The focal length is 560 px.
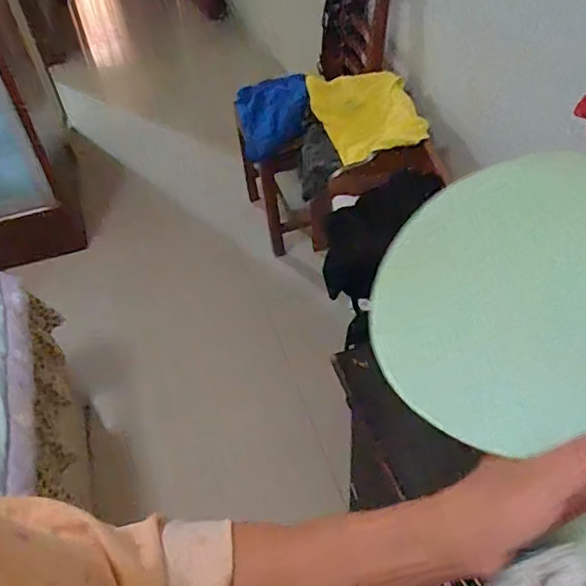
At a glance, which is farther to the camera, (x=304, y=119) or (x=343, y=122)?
(x=304, y=119)

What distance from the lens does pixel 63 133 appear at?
227.0 centimetres

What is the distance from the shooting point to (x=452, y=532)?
0.974ft

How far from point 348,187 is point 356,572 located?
1.188m

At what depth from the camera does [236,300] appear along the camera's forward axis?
2.100 metres

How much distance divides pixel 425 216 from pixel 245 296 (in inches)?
67.79

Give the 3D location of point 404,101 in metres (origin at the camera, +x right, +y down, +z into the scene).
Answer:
(0.285, -0.492, 1.435)

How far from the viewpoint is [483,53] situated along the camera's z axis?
1556mm

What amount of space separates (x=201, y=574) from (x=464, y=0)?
155.5 cm

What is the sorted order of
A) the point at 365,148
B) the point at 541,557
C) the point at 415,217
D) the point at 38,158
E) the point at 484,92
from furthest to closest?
the point at 38,158
the point at 484,92
the point at 365,148
the point at 415,217
the point at 541,557

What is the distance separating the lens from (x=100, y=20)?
257.1 cm

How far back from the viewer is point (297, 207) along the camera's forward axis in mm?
1937

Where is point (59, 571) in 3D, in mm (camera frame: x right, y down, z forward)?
(-109, 130, 262)

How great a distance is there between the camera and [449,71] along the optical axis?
163.5 centimetres

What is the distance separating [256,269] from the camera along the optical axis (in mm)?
2040

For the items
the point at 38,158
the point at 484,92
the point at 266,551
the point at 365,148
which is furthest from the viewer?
the point at 38,158

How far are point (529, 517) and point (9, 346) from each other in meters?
1.075

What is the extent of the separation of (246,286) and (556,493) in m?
1.801

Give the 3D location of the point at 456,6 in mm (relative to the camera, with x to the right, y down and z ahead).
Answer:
(433, -757, 1481)

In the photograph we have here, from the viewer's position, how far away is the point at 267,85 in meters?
1.713

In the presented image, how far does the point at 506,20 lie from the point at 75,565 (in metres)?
1.595

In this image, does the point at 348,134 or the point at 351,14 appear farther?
the point at 351,14
